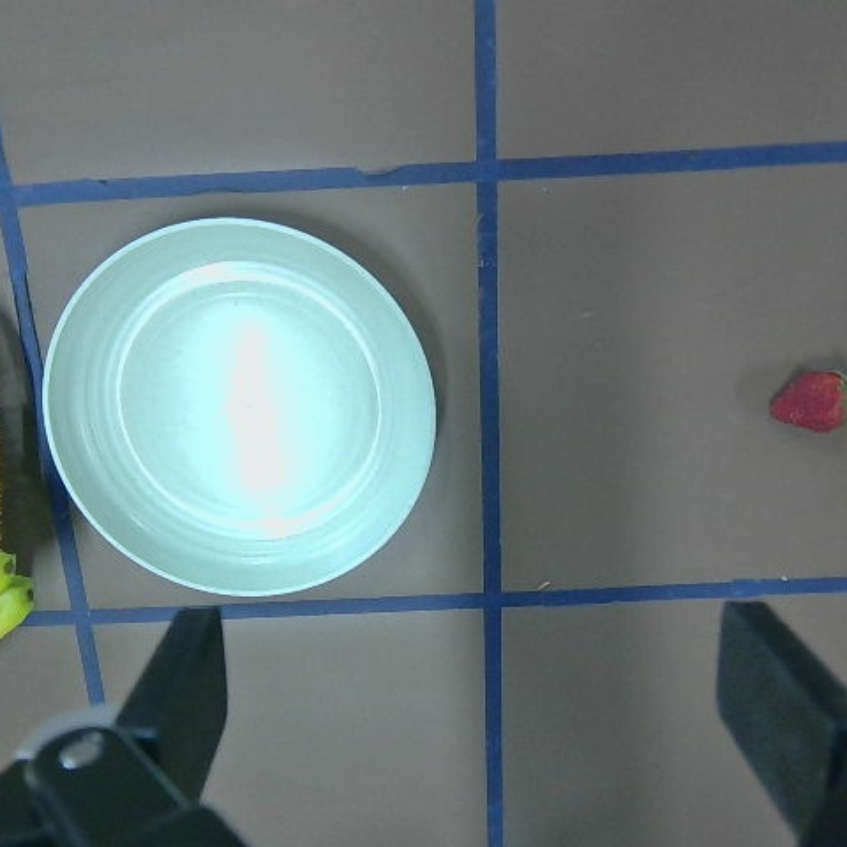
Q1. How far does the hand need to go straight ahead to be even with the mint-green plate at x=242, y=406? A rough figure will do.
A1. About 0.27 m, forward only.

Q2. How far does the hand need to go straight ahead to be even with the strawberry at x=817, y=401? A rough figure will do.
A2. About 0.26 m, forward only.

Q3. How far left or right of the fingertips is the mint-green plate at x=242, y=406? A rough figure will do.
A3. 0.10 m left, more or less.

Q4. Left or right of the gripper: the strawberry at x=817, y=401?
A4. It's right for the strawberry at x=817, y=401.

